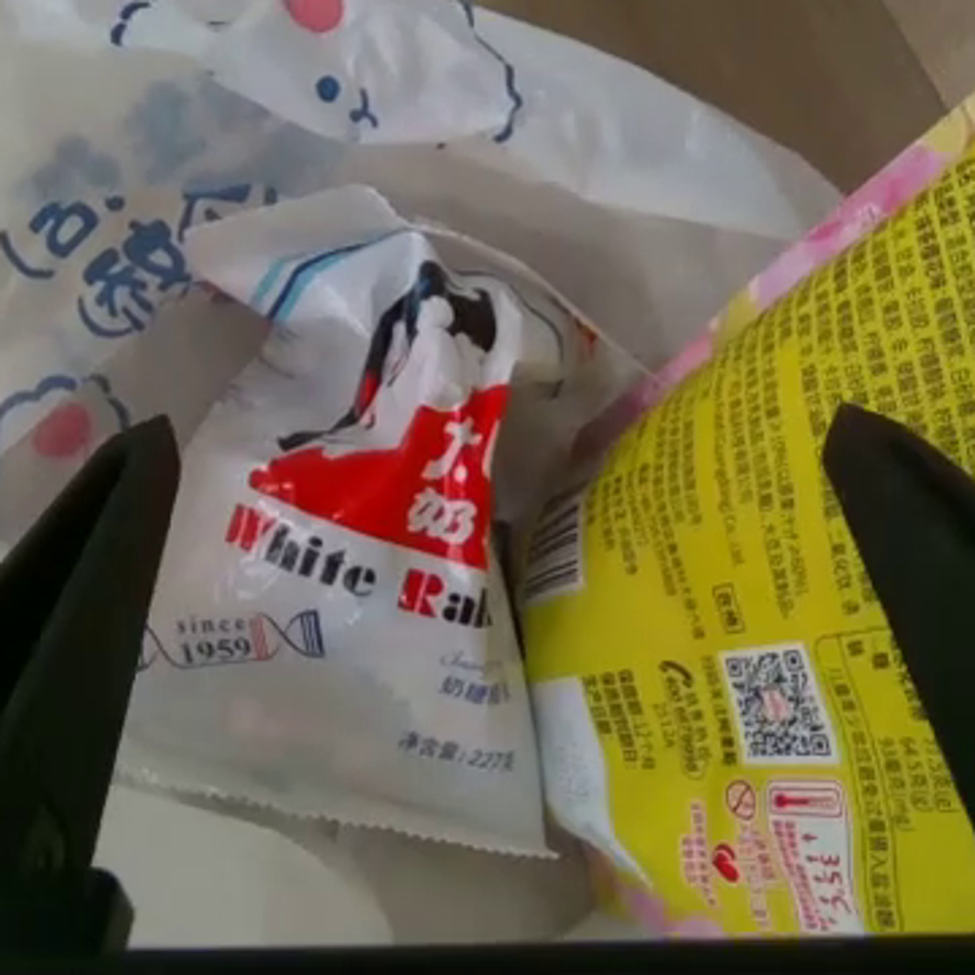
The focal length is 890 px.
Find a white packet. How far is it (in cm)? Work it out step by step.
Location: (331, 691)
Edge pixels: (324, 816), (414, 229)
Apparent size = √((414 - 324)² + (816 - 229)²) = 594 px
Physical size ≈ 14.6 cm
Depth = focal length · physical size / apparent size = 890 · 14.6 / 594 = 21.9 cm
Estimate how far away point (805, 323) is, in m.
0.181
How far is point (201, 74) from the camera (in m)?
0.200
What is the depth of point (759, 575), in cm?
18.0
